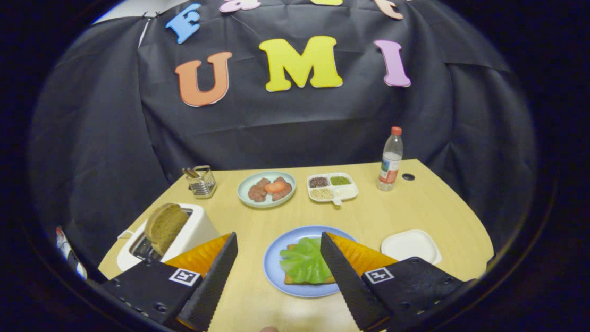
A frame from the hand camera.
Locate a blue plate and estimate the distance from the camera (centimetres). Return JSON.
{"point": [275, 263], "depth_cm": 30}
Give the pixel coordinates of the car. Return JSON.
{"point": null}
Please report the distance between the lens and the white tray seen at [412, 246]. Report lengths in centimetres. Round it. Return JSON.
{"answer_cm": 29}
